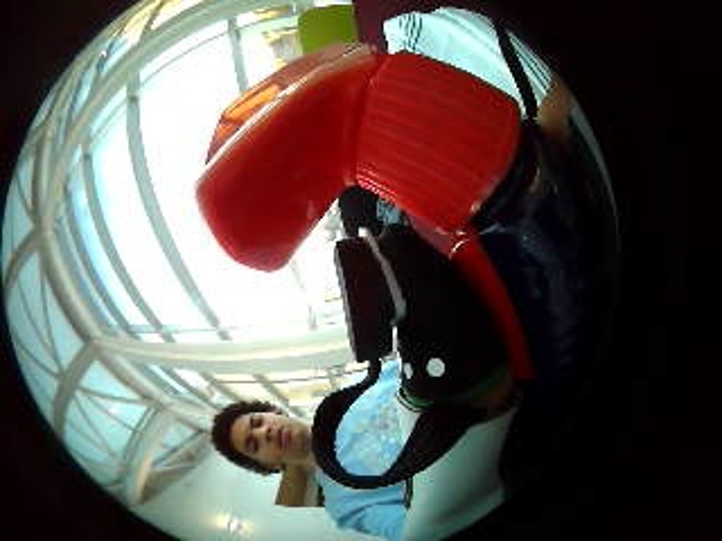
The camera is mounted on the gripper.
Query: Point (210, 370) to point (215, 366), how far?
[A] 0.21 meters [B] 0.14 meters [C] 0.09 meters [D] 0.31 meters
Result: B
Query: How far into the scene is point (215, 366), counting from the camera?
[A] 1.43 meters [B] 2.80 meters [C] 0.73 meters
Result: A
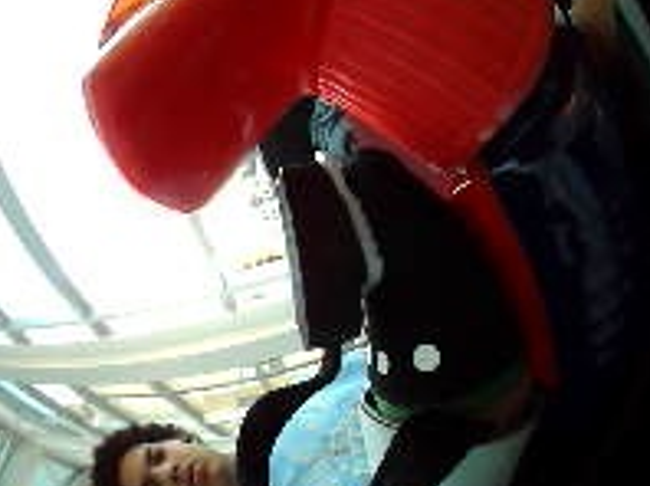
Query: Point (297, 155) to point (218, 369), how far?
[A] 3.93 meters [B] 1.28 meters [C] 2.24 meters
Result: B
Query: How far into the scene is point (297, 155), counting from the camera?
[A] 1.36 meters [B] 2.55 meters [C] 0.73 meters [D] 0.39 meters
Result: C
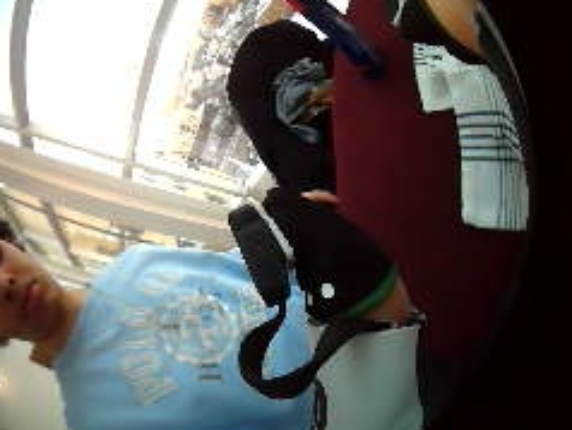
Query: Point (347, 205) to point (229, 320), how far?
[A] 0.90 meters [B] 0.46 meters [C] 0.24 meters
Result: C
Query: How far into the scene is point (347, 205), counting from the camera?
[A] 0.18 meters [B] 0.27 meters [C] 0.43 meters
Result: B
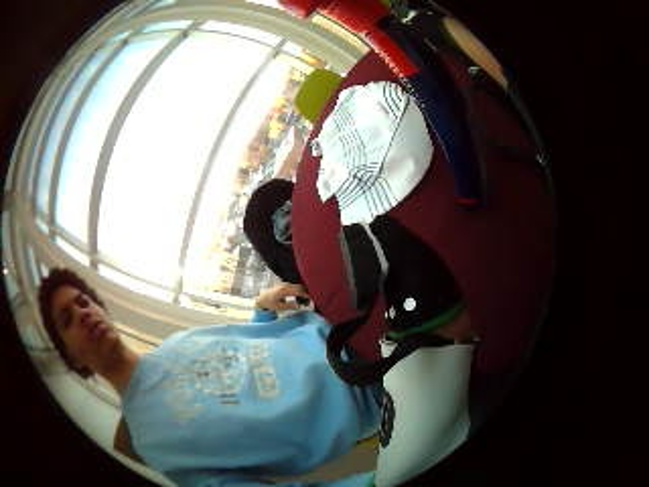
Query: Point (321, 242) to point (291, 358), how far?
[A] 0.12 meters [B] 0.24 meters
Result: B
Query: How far into the scene is point (331, 252), counting from the camera?
[A] 0.30 meters [B] 0.13 meters [C] 0.19 meters
Result: A
